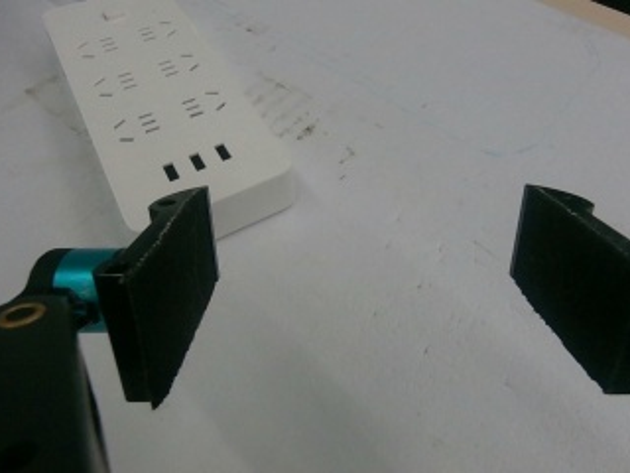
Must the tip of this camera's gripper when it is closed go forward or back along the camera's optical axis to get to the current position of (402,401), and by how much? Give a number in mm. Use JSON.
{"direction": "forward", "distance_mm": 71}

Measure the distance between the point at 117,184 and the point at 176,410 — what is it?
0.363 ft

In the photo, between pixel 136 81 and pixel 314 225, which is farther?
pixel 136 81

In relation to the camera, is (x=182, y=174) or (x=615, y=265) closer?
(x=615, y=265)

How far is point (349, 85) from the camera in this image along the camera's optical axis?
0.303 m

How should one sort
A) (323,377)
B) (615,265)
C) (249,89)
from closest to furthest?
(615,265), (323,377), (249,89)

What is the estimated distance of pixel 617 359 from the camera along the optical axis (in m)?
0.076

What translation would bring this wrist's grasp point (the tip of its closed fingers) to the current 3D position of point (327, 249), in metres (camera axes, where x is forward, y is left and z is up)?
(0.115, 0.006, 0.000)

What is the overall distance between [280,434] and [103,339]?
0.303 feet

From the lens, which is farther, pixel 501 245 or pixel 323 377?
pixel 501 245

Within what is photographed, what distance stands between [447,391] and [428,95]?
0.664 feet

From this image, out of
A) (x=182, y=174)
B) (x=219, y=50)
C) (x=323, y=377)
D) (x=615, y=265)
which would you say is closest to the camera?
(x=615, y=265)

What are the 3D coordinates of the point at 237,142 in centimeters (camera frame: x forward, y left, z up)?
(22.9, 4.1, 5.0)

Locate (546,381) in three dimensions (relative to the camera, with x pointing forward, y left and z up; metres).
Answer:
(0.188, -0.104, -0.065)

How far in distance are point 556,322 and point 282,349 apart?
12.9cm

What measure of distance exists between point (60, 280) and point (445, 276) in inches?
7.03

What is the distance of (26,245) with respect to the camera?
8.98 inches

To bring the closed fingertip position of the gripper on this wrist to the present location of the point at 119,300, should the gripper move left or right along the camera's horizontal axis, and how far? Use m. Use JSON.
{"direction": "left", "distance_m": 0.046}

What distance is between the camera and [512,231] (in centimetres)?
23.3

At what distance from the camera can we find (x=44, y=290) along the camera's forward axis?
81 mm

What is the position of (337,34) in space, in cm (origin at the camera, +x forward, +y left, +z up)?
(33.9, -1.8, 16.1)

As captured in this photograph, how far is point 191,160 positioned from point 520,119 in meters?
0.217

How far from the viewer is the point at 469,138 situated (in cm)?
27.4

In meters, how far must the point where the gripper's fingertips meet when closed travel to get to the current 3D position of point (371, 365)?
0.096

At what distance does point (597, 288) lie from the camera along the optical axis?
80 millimetres

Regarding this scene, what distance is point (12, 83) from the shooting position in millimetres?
302

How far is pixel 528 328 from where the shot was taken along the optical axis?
202 mm
